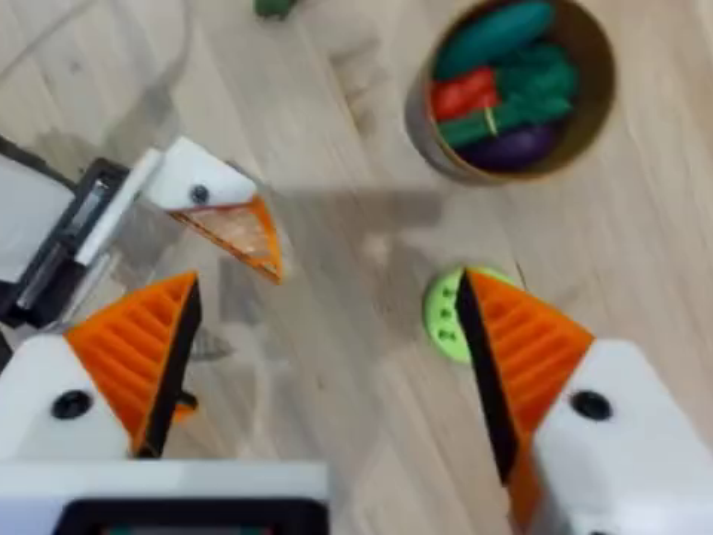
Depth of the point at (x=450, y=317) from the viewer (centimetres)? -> approximately 48.7 centimetres
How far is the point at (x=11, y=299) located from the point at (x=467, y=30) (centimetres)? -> approximately 34.1 centimetres
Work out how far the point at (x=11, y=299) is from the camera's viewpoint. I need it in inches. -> approximately 10.5 inches
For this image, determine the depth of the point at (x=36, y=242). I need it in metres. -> approximately 0.264 metres
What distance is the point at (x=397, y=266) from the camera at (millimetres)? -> approximately 496 millimetres
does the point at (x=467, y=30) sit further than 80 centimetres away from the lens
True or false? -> false
